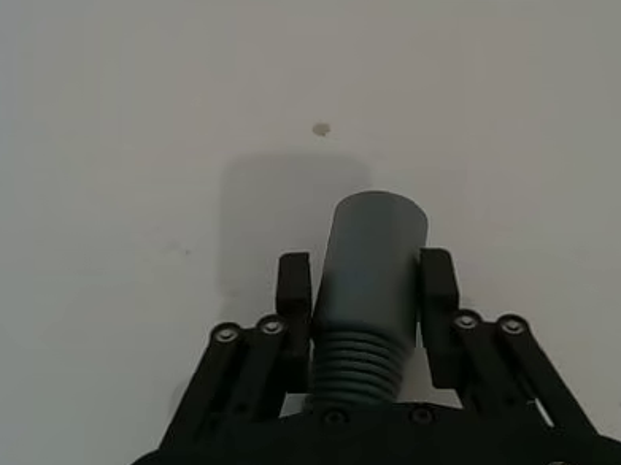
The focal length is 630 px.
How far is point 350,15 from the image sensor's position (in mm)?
224

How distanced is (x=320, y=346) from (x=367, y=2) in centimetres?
13.4

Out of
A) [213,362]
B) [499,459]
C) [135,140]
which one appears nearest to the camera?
[499,459]

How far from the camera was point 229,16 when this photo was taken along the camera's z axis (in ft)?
0.733

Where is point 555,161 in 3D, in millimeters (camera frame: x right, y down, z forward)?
(79, -23, 198)

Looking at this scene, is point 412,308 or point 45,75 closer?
point 412,308

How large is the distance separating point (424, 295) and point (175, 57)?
0.396 feet

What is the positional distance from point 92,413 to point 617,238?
156 mm

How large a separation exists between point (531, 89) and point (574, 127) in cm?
2.0

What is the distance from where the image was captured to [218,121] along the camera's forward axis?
0.669ft

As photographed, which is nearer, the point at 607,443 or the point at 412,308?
the point at 607,443

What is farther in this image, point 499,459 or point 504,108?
point 504,108

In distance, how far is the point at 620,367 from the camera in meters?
0.170

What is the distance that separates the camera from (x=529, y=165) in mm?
197

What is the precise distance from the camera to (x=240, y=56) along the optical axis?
0.216 meters

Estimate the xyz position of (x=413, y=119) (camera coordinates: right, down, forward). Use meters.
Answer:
(0.034, -0.038, 0.205)

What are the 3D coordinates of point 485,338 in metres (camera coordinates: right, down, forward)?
(0.042, 0.025, 0.149)

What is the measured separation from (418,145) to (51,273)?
0.384ft

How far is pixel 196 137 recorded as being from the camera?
0.202m

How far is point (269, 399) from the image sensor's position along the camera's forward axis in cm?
14.2

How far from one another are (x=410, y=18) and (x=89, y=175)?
124 mm

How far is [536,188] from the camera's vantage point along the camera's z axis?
19.4cm

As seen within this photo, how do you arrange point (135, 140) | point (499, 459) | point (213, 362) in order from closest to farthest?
point (499, 459) → point (213, 362) → point (135, 140)
